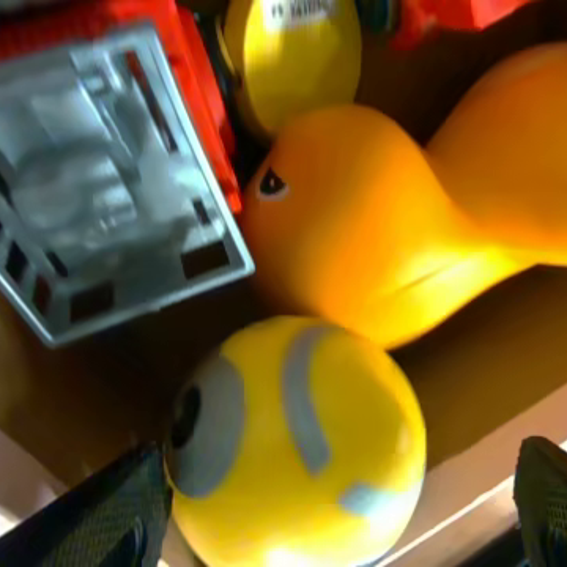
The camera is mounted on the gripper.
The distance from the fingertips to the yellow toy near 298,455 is 8 mm.
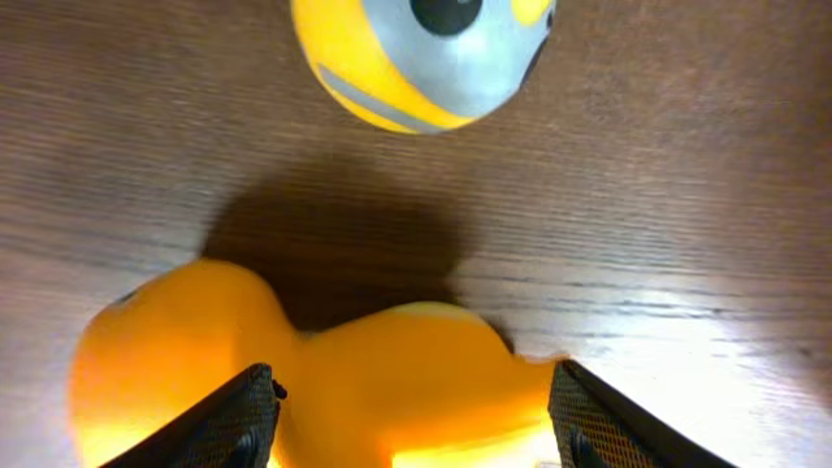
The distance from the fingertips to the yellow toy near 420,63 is 68 mm.
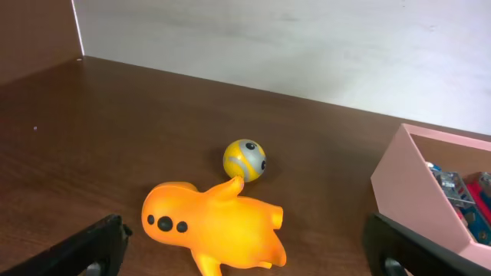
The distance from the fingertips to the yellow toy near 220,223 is 135 mm.
